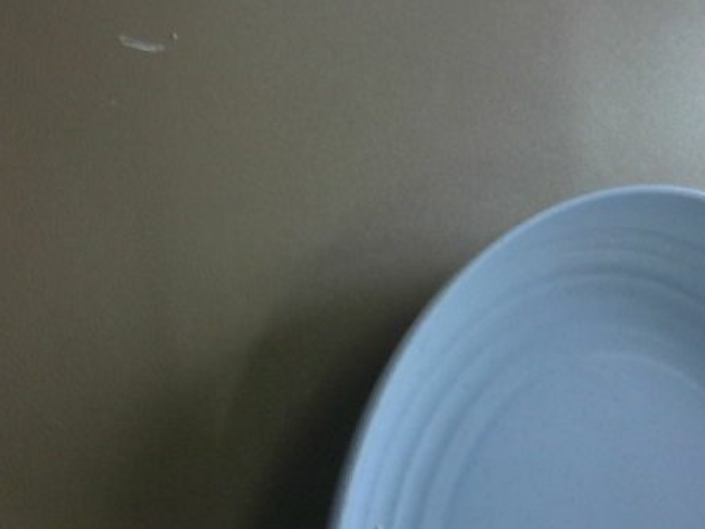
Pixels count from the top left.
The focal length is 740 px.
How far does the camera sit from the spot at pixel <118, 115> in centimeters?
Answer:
Roughly 17.5 cm.
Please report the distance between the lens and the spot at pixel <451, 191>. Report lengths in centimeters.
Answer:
Roughly 21.8 cm.
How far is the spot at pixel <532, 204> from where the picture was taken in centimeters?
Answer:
Roughly 23.2 cm.
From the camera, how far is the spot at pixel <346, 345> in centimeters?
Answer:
Roughly 19.5 cm.
